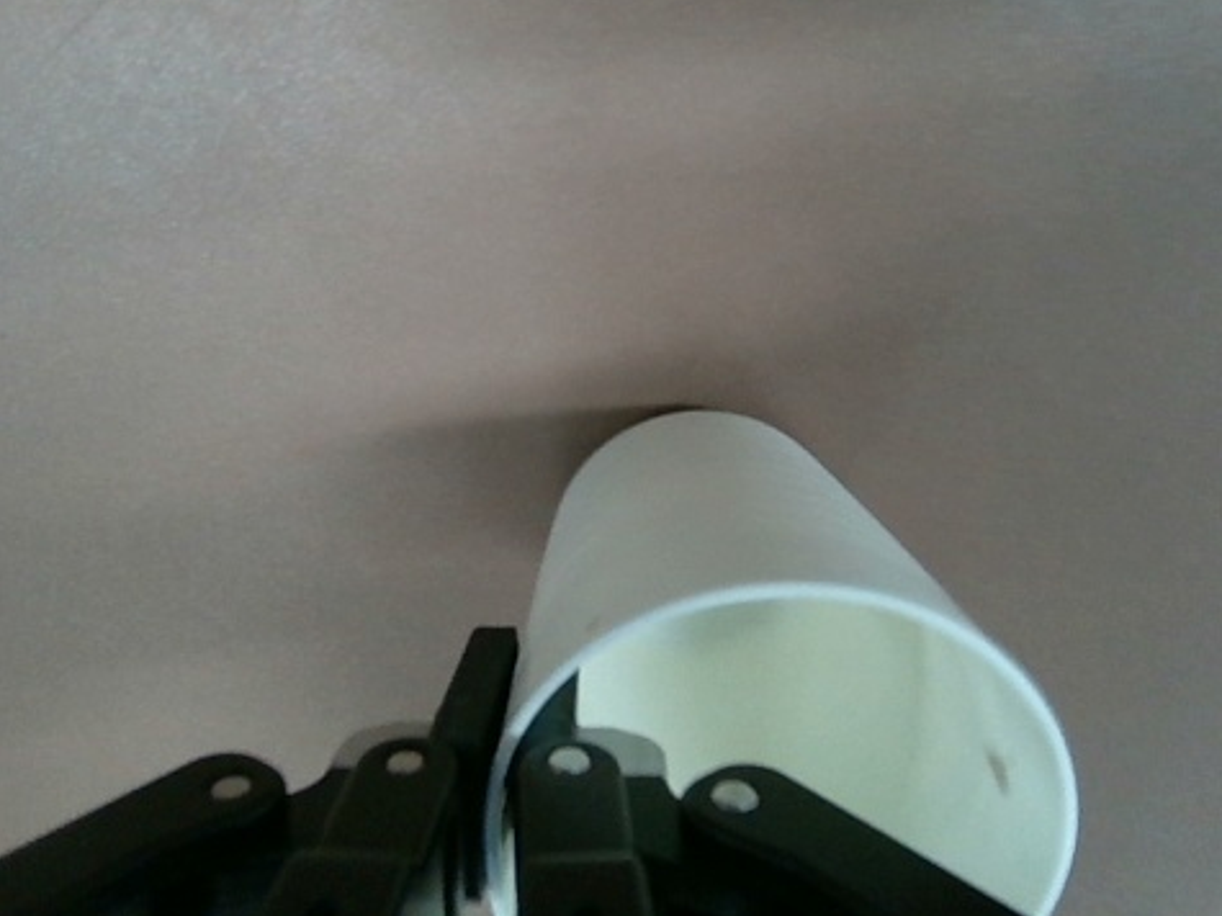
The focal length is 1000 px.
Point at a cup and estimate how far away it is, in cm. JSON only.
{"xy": [744, 675], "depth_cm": 20.0}
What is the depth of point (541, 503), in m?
0.20
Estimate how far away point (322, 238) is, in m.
0.18
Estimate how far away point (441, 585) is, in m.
0.21
